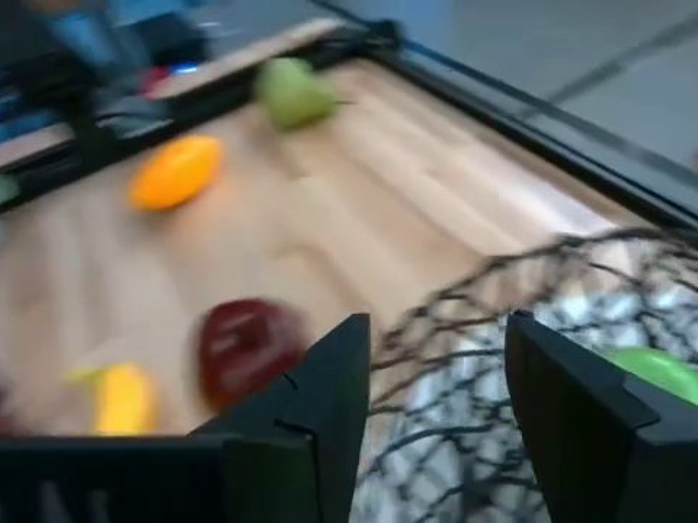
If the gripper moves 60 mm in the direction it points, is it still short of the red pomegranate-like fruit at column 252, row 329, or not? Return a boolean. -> true
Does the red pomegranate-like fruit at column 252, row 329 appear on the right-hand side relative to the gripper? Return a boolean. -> false
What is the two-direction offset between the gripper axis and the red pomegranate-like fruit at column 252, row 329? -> left by 97 mm / down by 77 mm
